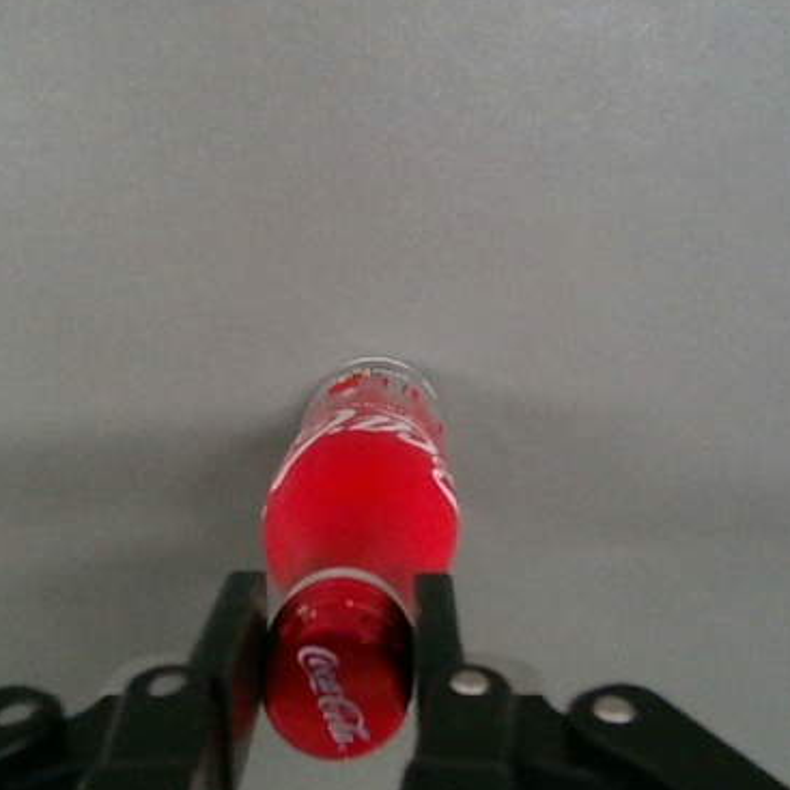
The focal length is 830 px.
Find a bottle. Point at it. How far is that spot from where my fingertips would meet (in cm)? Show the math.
Where the fingertips would meet: pixel (328, 619), depth ≈ 15.5 cm
Bottle: pixel (358, 522), depth ≈ 17.8 cm
Ahead = object depth - fingertip depth = 17.8 - 15.5 = 2.3 cm
Right of the fingertips ≈ 0.5 cm
Down from the fingertips ≈ -1.3 cm
Total distance = √(ahead² + right² + down²) = √(2.3² + 0.5² + (-1.3)²) = 2.7 cm
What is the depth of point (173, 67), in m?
0.304
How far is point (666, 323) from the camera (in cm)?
31.8
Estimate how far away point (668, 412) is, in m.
0.323
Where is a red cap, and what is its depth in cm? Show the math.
Pixel: (339, 655)
Edge pixels: (339, 577), (339, 758)
Span in the image = 758 - 577 = 181 px
Actual span ≈ 2.9 cm
Depth = focal length × actual span / span in the image = 830 × 2.9 / 181 = 13.3 cm
